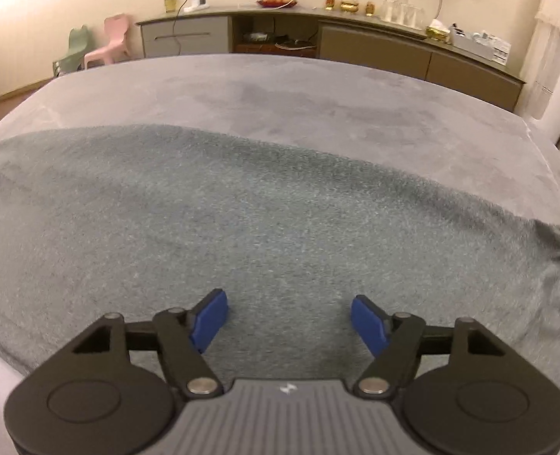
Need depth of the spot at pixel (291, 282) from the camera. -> 14.8 centimetres
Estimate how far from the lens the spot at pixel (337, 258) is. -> 15.7 centimetres
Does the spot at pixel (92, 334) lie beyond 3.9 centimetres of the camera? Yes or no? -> yes
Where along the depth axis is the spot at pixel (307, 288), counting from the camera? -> 14.6 centimetres
